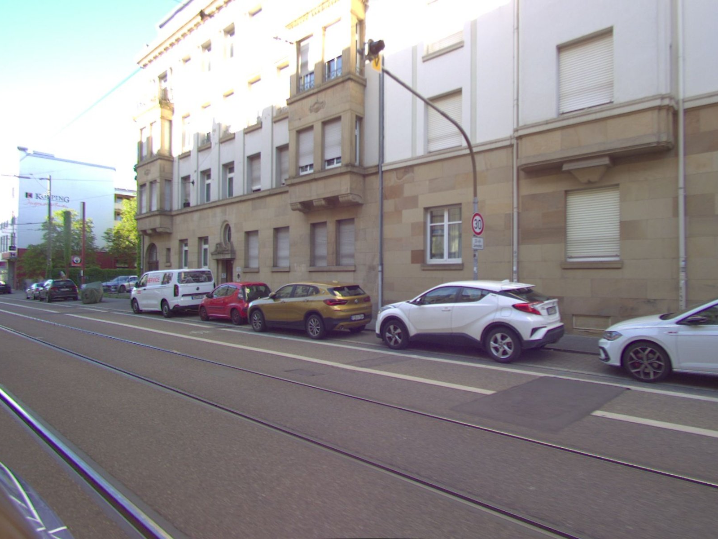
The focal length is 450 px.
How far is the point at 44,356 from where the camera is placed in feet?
29.8

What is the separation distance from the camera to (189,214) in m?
25.9

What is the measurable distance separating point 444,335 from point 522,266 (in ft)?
13.6

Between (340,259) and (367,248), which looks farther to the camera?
(340,259)

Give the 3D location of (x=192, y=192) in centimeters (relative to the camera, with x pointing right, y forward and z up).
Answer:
(-944, 2581, 425)

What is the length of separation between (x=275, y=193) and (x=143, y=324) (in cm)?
748

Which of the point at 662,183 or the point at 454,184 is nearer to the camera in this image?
the point at 662,183

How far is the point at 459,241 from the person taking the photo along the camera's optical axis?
14320mm

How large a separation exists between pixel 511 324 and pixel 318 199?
10.4m

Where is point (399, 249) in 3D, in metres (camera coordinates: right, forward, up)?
(1.39, 15.23, 0.67)

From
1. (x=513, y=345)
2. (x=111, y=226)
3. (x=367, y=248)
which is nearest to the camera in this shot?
(x=513, y=345)

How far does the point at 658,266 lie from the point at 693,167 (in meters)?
2.22

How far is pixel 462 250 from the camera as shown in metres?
13.6

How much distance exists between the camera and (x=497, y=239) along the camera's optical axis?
502 inches

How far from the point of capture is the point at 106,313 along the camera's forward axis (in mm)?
22149

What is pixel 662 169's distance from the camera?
9926 millimetres

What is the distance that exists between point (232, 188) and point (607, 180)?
18.8 metres

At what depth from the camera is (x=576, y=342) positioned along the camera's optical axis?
1037cm

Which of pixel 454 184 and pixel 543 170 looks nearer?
pixel 543 170

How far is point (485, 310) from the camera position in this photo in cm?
879

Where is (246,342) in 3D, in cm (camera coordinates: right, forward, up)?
(-288, 1159, -180)

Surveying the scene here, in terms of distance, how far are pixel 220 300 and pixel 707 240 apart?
14.4 meters

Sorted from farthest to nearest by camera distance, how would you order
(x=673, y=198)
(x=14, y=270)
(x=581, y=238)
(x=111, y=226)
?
(x=111, y=226) → (x=14, y=270) → (x=581, y=238) → (x=673, y=198)
